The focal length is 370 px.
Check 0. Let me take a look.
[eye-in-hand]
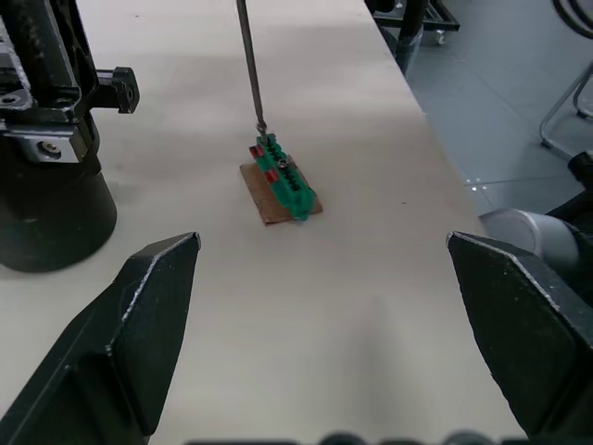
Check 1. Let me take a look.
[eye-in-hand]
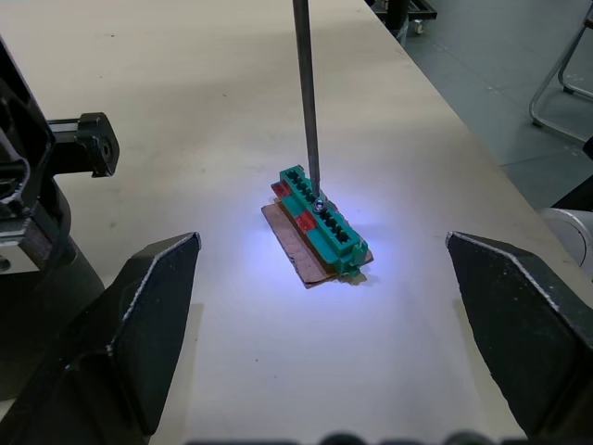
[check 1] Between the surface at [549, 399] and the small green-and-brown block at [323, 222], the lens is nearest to the surface at [549, 399].
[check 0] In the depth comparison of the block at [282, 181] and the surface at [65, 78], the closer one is the surface at [65, 78].
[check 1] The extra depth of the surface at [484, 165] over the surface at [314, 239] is four centimetres.
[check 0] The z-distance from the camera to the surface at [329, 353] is thirteen centimetres.
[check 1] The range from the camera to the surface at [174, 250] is eight centimetres.
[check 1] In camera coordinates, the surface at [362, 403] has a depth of ten centimetres.
